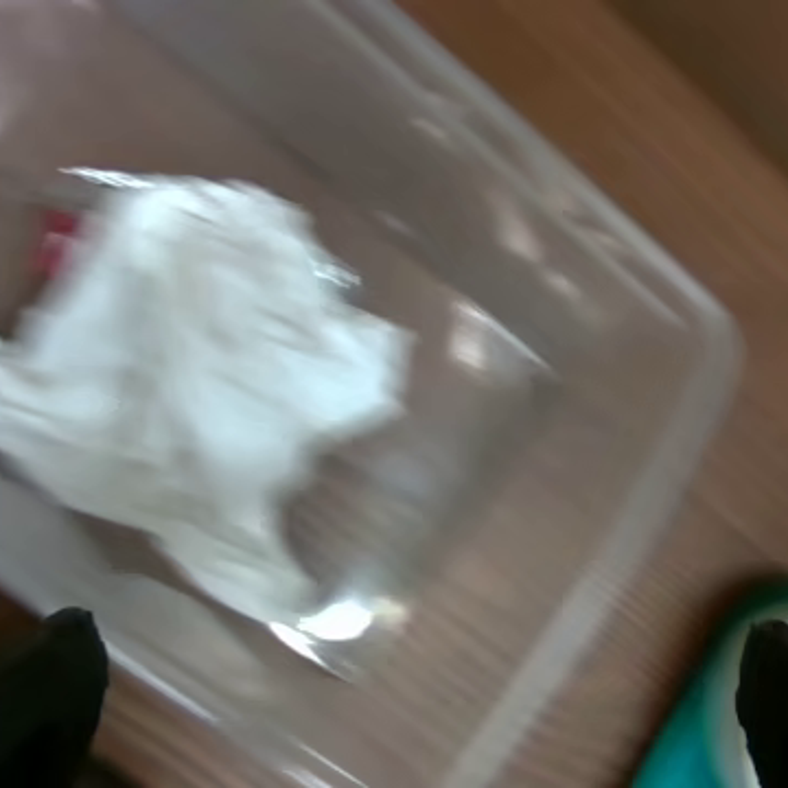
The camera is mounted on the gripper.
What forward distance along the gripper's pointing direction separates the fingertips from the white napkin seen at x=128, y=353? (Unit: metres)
around 0.148 m
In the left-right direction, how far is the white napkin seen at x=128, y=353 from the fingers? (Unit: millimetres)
99 mm left
